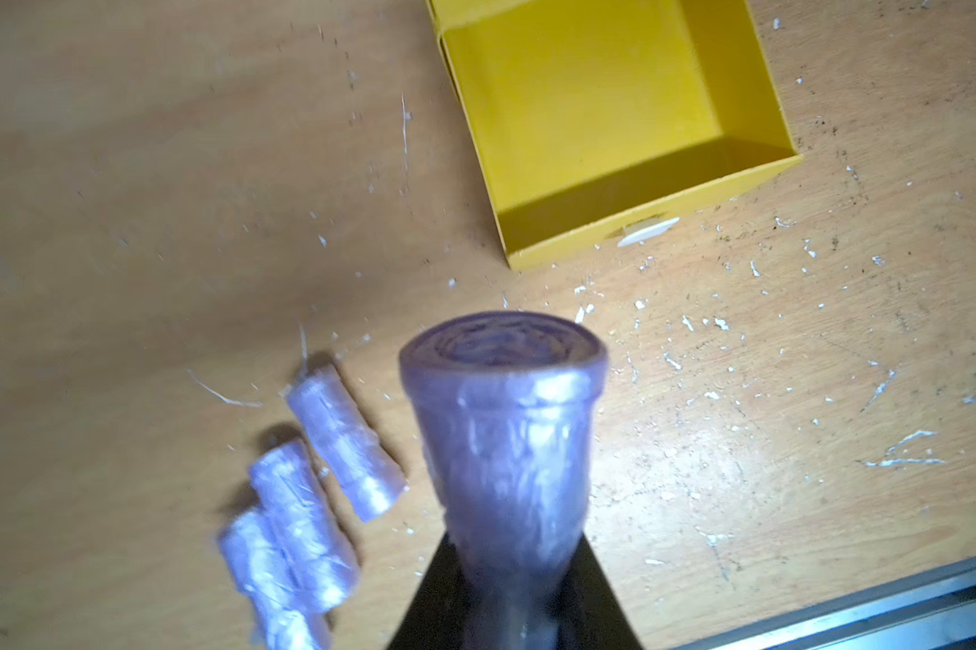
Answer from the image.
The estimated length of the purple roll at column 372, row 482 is 10.2 cm.
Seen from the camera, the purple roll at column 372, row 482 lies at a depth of 26.3 cm.
